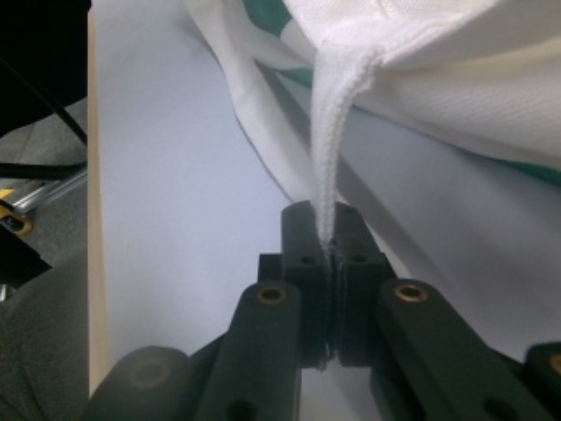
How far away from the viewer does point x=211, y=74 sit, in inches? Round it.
Somewhere near 10 inches.
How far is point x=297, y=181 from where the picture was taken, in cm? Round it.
The depth is 18 centimeters.
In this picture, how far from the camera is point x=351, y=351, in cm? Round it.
8 centimeters from the camera.
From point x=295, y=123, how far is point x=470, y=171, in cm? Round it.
Roughly 9 centimeters in a straight line.
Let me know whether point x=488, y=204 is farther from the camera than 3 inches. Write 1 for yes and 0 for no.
1
